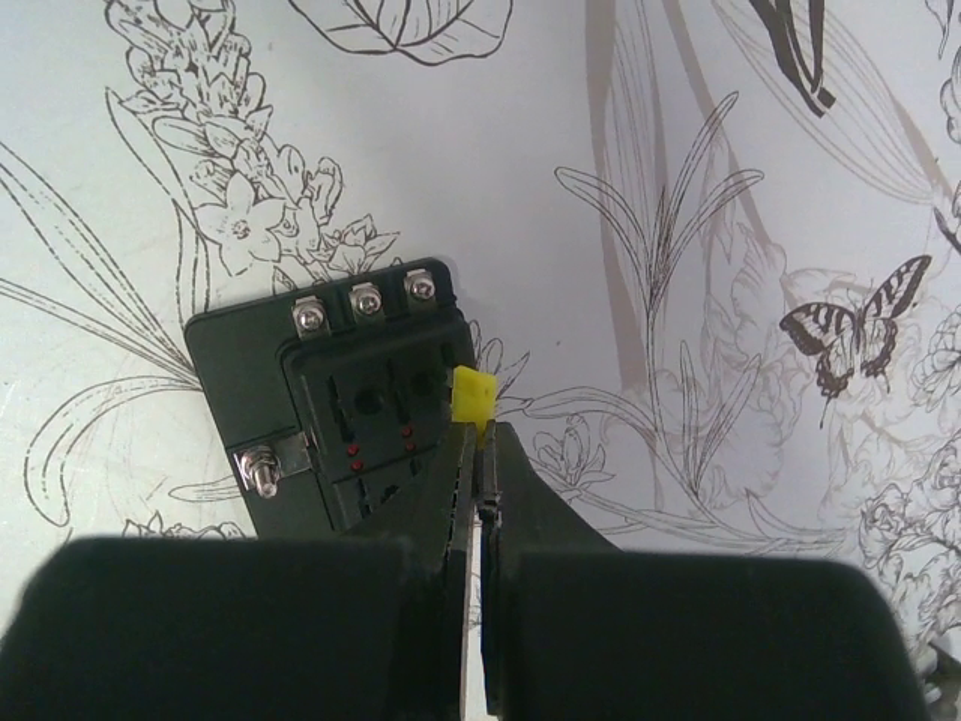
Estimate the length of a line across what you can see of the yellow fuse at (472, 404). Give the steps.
Physical size ≈ 1.0 cm
Opposite edges: (453, 403), (494, 406)
Size in pixels = sqrt((494 - 453)^2 + (406 - 403)^2) = 41 px
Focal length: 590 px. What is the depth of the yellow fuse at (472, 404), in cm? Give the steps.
Distance = focal length * physical size / size in pixels = 590 * 1.0 / 41 = 14.4 cm
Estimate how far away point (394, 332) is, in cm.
15.2
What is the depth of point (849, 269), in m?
0.243
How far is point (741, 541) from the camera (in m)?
0.269
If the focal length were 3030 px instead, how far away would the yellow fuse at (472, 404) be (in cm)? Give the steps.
Distance = focal length * physical size / size in pixels = 3030 * 1.0 / 41 = 73.9 cm
